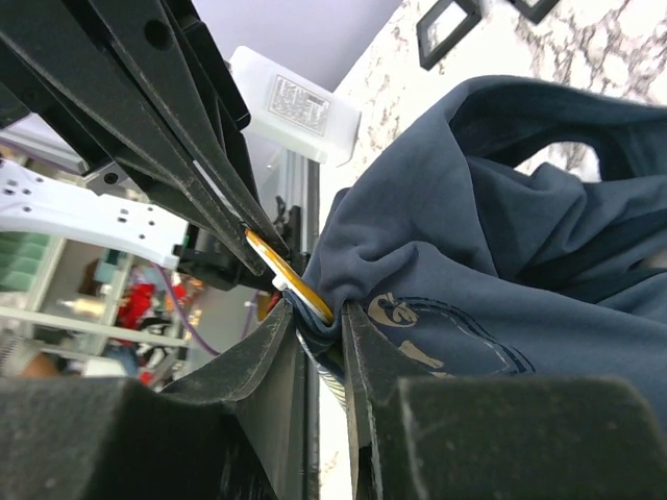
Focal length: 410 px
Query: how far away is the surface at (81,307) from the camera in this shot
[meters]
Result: 2.009 m or so.
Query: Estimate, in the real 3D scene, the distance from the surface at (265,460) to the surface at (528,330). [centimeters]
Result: Approximately 10.2 cm.
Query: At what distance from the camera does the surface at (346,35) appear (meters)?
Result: 0.574 m.
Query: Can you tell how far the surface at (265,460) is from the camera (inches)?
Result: Its depth is about 3.5 in.
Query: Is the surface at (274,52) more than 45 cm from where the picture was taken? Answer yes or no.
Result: Yes
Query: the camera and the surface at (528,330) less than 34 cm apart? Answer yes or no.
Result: Yes
